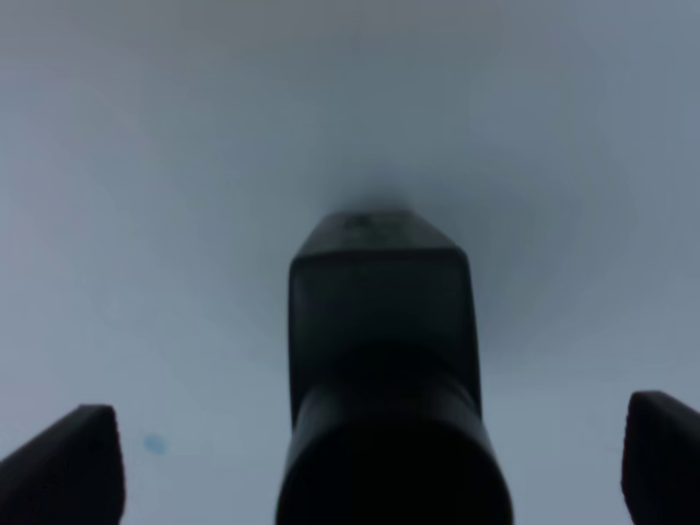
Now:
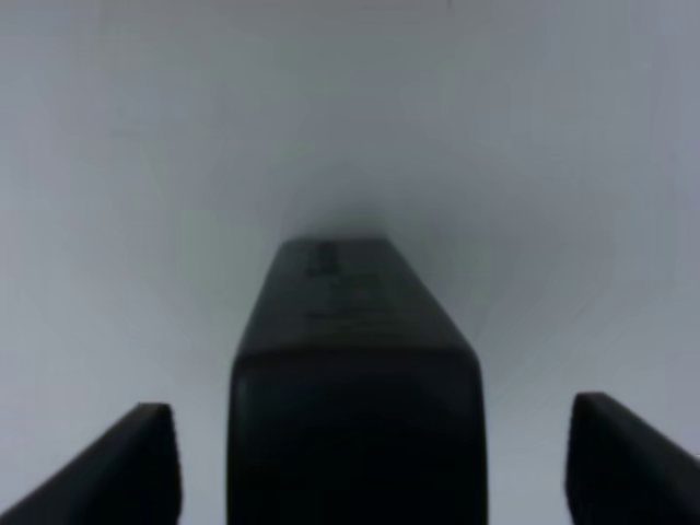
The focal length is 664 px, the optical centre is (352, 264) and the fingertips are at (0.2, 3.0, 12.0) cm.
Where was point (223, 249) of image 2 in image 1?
[272, 226]
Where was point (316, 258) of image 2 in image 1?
[352, 220]
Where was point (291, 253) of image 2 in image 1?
[331, 219]
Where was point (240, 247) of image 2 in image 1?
[286, 223]
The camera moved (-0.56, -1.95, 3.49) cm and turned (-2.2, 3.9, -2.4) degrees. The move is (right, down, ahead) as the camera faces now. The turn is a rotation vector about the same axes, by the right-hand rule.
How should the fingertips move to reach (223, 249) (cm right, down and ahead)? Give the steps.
In image 1: (272, 226)
Lens distortion: small
Corrected for the turn = (272, 226) rotated by (2.2, -3.9, 2.4) degrees = (228, 195)
Shift in y = 195 - 249 = -54 px
Pixels from centre = 195 - 264 = -69 px
Depth = (focal length × move down - pixels from centre × move ahead) / shift = (664 × (-1.95) - (-69) × 3.49) / (-54) = (-1294.8 - (-240.81)) / (-54) = -1053.99 / (-54) = 19.5 cm
Right of the camera = (x - centre x) × depth / focal length = (223 - 352) × 19.5 / 664 = -3.8 cm
Down from the camera = (y - centre y) × depth / focal length = (249 - 264) × 19.5 / 664 = -0.4 cm
Offset = (right, down, depth) - fingertips = (-3.8, -0.4, 19.5) - (0.2, 3.0, 12.0) = (-4.0, -3.4, 7.5) cm
Between the fingers? no
